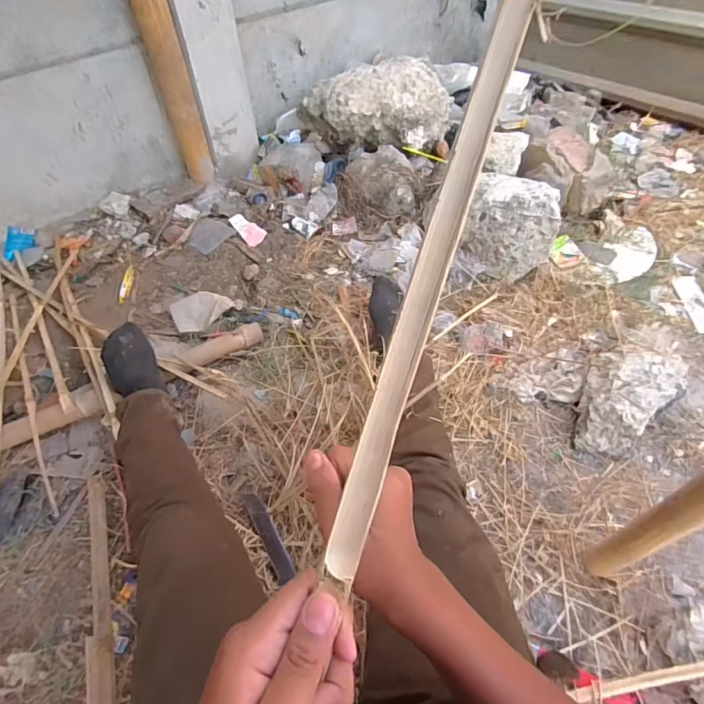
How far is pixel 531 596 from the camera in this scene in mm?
732

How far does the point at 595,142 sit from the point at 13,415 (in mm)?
1854

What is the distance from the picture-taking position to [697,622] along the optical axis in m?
0.65

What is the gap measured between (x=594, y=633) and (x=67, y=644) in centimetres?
81.3

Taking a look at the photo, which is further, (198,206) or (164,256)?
(198,206)

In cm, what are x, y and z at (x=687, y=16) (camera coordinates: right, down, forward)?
(110.4, -110.6, 145.2)

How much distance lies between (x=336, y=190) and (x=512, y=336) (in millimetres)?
724

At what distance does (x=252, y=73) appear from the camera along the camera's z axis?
1.41 meters

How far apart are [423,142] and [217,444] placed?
105.9 centimetres

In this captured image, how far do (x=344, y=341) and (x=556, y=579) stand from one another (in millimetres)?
618

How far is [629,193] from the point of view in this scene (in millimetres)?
1299

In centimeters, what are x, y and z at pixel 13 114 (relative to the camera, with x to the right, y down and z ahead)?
(-87.8, -61.8, 112.1)

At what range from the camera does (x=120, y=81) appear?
1216 mm

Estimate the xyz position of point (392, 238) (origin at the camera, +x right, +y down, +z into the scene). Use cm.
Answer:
(11.8, -33.3, 128.6)

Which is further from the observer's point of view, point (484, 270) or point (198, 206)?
point (198, 206)

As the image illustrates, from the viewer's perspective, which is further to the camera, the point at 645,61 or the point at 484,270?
the point at 645,61

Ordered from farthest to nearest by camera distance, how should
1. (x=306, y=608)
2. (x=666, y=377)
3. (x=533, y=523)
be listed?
1. (x=666, y=377)
2. (x=533, y=523)
3. (x=306, y=608)

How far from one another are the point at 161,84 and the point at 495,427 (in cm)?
127.7

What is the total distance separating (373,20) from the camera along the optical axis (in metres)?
1.53

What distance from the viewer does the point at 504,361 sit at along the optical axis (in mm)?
1045

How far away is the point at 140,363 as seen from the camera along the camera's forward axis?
0.93m

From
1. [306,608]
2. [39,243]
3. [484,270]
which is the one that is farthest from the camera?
[39,243]

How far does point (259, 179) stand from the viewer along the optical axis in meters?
1.53
